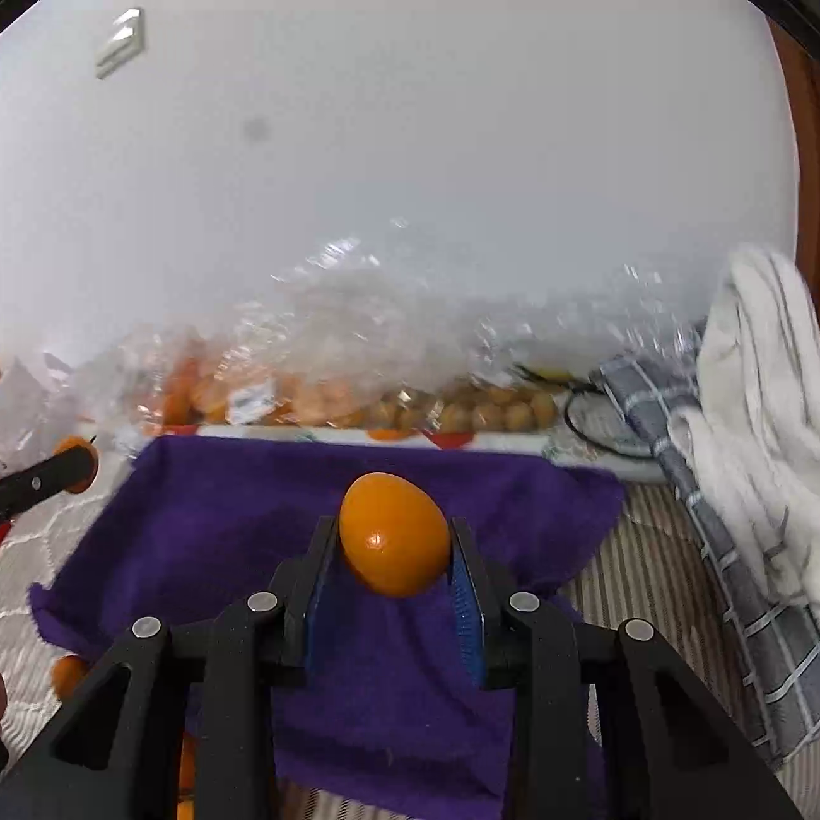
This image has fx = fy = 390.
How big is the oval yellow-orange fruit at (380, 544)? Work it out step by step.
Physical size ≈ 3.1 cm
Opposite edges: (354, 571), (429, 497)
Apparent size = √((429 - 354)² + (571 - 497)²) = 105 px
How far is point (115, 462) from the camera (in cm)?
36.0
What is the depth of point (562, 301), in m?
0.23
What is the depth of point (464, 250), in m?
0.33
